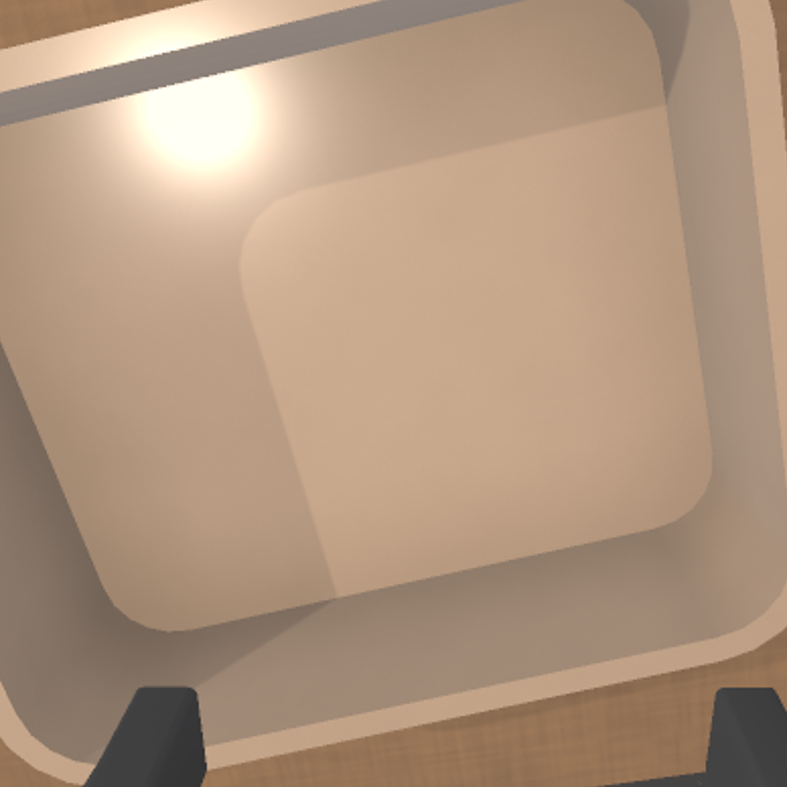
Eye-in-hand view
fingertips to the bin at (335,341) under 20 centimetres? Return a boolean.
True
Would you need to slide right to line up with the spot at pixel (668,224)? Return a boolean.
True
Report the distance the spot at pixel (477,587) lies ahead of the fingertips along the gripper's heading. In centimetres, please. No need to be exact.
13
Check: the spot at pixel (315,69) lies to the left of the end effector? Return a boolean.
True
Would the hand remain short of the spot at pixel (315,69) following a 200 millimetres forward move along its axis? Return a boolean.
False
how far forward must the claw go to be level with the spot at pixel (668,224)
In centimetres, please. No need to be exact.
15
